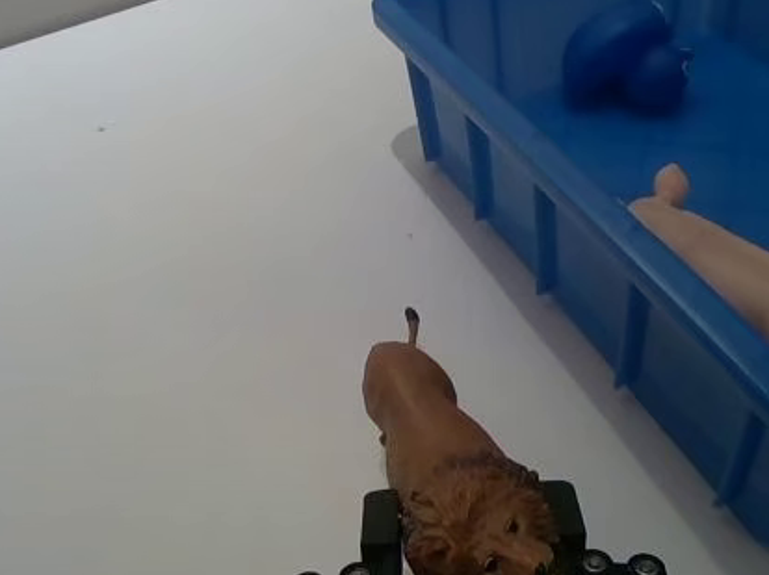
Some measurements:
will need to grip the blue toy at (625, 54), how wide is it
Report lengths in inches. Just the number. 2.0
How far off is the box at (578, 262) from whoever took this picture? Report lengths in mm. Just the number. 217
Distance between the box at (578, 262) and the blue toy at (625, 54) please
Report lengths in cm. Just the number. 12.1
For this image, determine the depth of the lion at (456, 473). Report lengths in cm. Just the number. 15.9
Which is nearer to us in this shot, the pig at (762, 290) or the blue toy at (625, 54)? pig
